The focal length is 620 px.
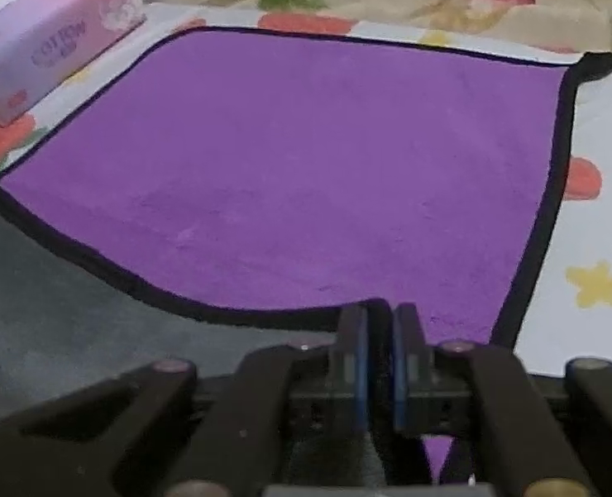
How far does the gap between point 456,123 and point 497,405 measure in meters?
0.246

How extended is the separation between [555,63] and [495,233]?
150mm

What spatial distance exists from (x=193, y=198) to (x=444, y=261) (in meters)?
0.126

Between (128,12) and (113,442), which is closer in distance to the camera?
(113,442)

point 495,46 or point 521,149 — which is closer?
point 521,149

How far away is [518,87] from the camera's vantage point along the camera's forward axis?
1.038 ft

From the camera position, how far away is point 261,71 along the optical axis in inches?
14.57

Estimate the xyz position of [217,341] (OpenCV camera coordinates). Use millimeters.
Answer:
(-28, 29, 188)

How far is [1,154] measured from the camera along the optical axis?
36.2cm

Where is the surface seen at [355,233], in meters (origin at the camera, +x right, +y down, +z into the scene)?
(0.021, -0.006, 0.261)

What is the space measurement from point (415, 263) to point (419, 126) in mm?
94

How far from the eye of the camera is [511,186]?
26.4 centimetres

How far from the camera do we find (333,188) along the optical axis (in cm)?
28.3

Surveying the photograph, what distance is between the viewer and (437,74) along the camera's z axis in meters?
0.336

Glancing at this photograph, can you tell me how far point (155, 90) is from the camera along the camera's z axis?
374 millimetres

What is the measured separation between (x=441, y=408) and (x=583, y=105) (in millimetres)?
269

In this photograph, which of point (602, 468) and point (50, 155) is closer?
point (602, 468)

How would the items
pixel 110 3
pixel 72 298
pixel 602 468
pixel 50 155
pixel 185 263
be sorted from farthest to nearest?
pixel 110 3
pixel 50 155
pixel 185 263
pixel 72 298
pixel 602 468

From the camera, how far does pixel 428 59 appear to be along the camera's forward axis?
35.0 cm

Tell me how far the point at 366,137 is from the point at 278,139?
0.046m

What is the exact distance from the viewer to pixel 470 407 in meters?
0.086

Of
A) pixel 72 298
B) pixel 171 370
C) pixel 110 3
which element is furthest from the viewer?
pixel 110 3

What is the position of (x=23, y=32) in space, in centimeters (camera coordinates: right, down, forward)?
(-19.7, -14.0, 36.9)
